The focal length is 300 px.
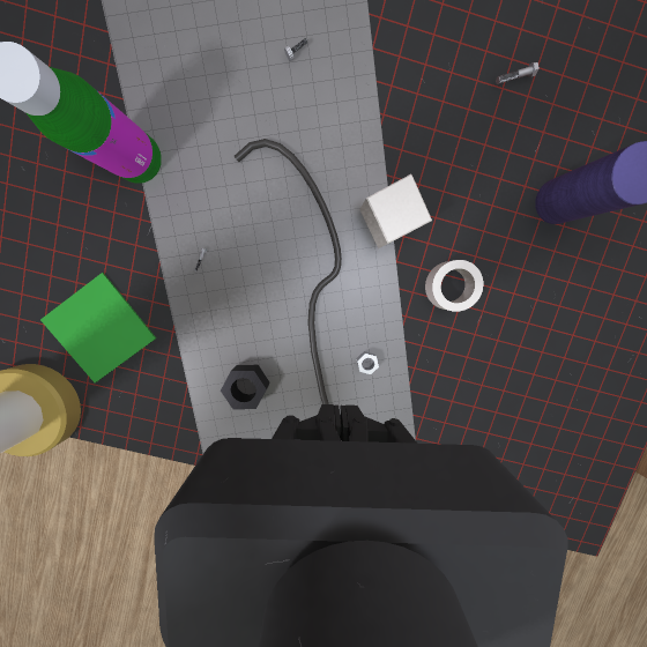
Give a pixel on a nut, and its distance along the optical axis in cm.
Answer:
[243, 398], 29.5 cm

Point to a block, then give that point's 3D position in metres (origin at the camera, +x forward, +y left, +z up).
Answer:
[394, 212], at (0.242, -0.058, 0.091)

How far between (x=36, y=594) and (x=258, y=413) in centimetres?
176.9

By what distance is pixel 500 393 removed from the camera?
31.0 cm

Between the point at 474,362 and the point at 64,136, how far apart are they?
1.243 ft

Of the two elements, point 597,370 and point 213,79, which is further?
point 597,370

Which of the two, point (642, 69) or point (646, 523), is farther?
point (646, 523)

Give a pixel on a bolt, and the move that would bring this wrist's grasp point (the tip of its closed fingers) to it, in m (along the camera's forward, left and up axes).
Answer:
(200,258), offset (0.128, 0.125, 0.110)

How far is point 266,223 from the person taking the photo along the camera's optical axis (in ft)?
0.92

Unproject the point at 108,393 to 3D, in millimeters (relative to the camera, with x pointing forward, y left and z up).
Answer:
(303, 221, -72)

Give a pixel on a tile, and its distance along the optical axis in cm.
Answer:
[98,327], 29.1 cm

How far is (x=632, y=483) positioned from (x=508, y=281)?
1.55 m

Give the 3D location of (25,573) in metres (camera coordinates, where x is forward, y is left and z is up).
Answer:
(1.205, 1.213, -1.020)

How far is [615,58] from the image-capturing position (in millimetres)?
266

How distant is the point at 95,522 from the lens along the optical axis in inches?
46.35

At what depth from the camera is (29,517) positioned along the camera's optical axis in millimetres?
1169

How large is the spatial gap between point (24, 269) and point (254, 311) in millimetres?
223

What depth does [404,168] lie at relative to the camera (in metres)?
0.28

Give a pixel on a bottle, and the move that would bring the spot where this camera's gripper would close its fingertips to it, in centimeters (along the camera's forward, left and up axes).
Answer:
(76, 116), offset (3.2, 16.3, 17.8)

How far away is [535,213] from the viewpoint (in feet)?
0.93

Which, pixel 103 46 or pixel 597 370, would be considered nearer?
pixel 103 46

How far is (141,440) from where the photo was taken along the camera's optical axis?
1.020 feet
